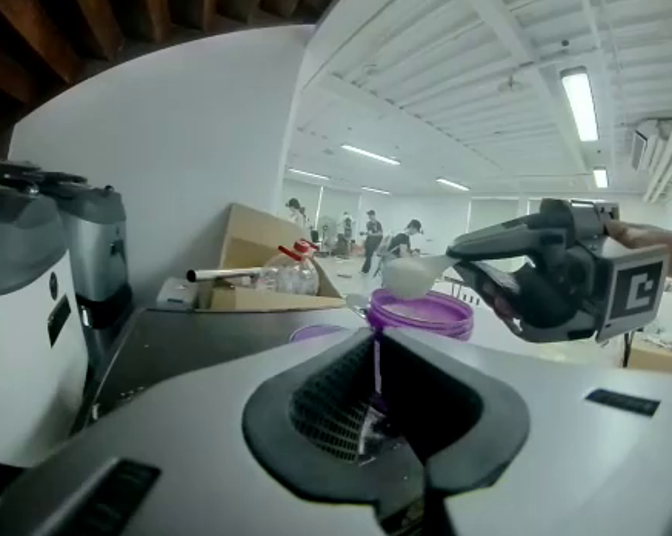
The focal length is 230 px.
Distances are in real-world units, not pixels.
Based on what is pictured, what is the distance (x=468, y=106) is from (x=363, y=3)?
180.3 centimetres

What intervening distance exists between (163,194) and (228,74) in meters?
0.795

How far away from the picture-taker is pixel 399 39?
1.194 m

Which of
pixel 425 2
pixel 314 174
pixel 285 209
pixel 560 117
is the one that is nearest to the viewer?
pixel 425 2

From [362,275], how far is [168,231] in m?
4.266

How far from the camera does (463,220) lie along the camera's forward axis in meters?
4.293

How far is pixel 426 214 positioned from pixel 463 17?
421.2cm

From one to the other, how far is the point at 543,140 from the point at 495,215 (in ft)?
6.714

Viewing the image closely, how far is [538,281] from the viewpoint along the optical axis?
15.2cm

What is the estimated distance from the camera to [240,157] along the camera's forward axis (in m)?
1.287

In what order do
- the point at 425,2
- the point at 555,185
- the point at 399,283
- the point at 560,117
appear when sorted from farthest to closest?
the point at 555,185, the point at 560,117, the point at 425,2, the point at 399,283

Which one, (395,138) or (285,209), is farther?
(285,209)

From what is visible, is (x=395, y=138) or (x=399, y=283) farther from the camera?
(x=395, y=138)

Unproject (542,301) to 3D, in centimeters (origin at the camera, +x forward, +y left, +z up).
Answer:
(14.0, -15.4, -3.4)

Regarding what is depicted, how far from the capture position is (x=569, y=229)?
0.463ft

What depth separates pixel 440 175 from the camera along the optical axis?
4.155m

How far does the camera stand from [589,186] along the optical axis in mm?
2597

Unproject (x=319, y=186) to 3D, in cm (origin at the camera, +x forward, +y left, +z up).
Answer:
(557.7, 45.8, 200.9)

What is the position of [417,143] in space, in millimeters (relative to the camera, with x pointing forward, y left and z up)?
(3236, -1297, 1998)

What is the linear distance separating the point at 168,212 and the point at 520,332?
1.546 metres

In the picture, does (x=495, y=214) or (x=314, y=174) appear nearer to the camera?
(x=495, y=214)

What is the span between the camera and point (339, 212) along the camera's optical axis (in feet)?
18.061

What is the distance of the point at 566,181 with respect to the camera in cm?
289.7
